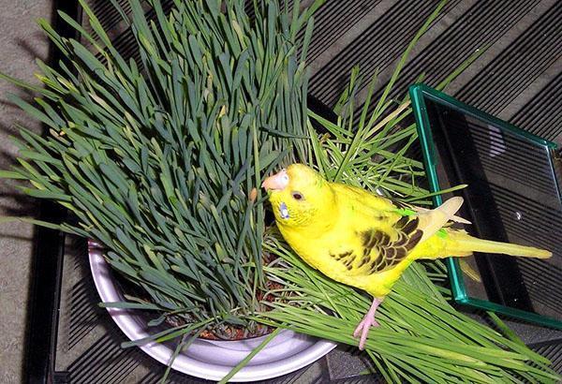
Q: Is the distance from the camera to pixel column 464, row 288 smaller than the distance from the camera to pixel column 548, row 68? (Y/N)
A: Y.
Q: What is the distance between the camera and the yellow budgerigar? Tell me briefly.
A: Depth: 64.8 cm.
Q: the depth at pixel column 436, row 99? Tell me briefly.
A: Looks like 72.2 cm.
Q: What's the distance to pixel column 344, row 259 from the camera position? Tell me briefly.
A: The camera is 64.5 cm from pixel column 344, row 259.
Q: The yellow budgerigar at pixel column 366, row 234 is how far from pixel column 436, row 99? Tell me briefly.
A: Around 12.8 cm.
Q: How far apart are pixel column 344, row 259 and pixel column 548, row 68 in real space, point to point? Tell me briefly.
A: ~36.1 cm
